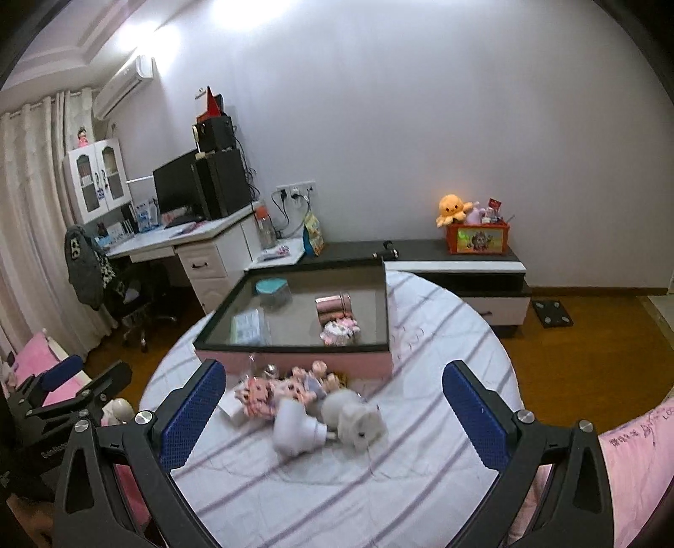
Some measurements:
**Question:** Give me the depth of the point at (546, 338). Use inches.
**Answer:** Approximately 42.4 inches.

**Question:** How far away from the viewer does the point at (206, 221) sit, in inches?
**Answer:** The point at (206, 221) sits about 53.7 inches away.

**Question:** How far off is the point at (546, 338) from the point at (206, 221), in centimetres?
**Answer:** Straight line: 208.6 centimetres.

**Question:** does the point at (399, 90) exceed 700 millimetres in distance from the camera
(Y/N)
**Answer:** Y.

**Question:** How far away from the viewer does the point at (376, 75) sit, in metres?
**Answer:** 1.010 metres from the camera.

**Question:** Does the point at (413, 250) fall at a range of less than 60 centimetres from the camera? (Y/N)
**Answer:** N.

